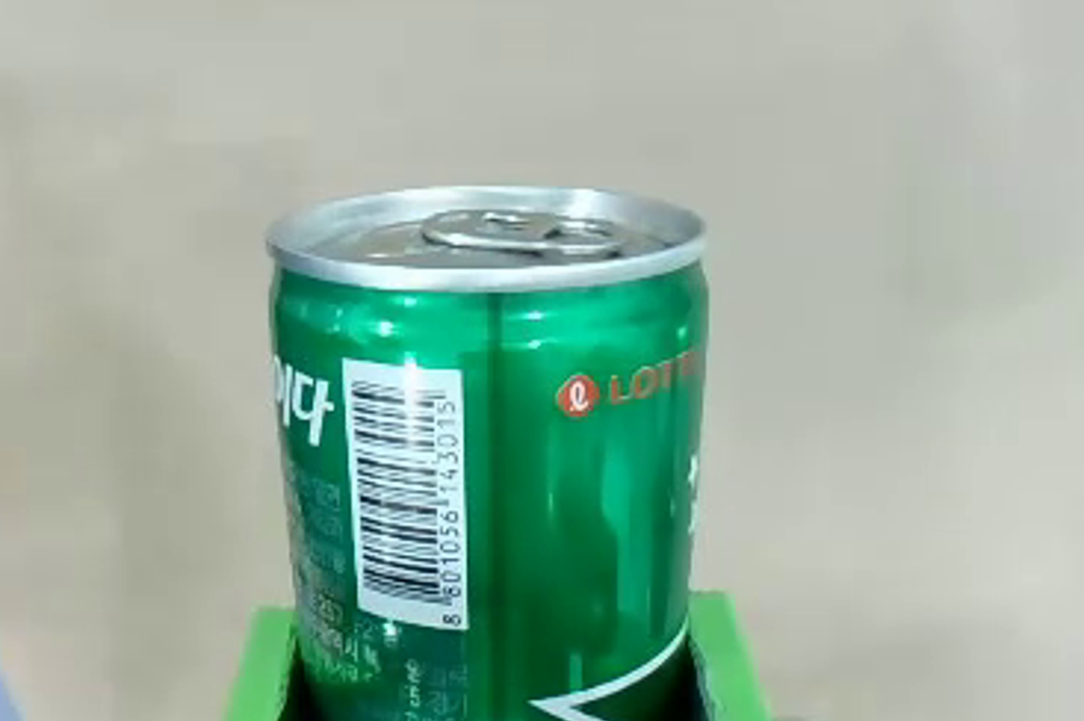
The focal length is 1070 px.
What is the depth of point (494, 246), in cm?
11.4
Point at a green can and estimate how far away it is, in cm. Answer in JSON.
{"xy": [488, 350], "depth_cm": 10.4}
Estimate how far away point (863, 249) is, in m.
0.340
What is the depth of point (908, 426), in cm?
35.4
